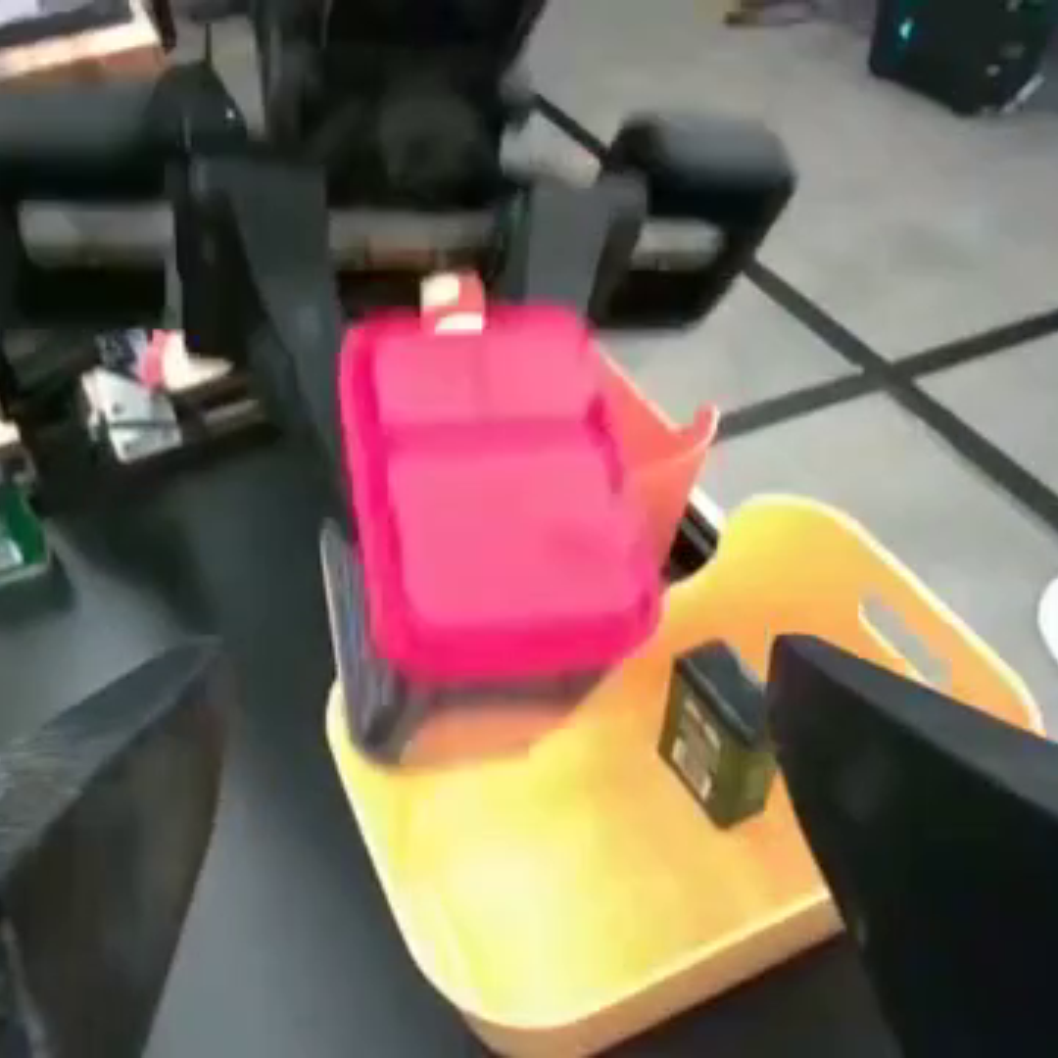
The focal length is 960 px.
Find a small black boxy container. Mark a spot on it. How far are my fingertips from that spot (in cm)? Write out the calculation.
Where the fingertips would meet: pixel (520, 684), depth ≈ 10.9 cm
Small black boxy container: pixel (715, 730), depth ≈ 45.3 cm
Forward = object depth - fingertip depth = 45.3 - 10.9 = 34.4 cm
Right of the fingertips ≈ 12.6 cm
Down from the fingertips ≈ 8.1 cm
Total distance = √(forward² + right² + down²) = √(34.4² + 12.6² + 8.1²) = 37.5 cm
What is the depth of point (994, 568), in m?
1.65
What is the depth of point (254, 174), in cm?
19.3
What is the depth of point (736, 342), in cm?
220.8
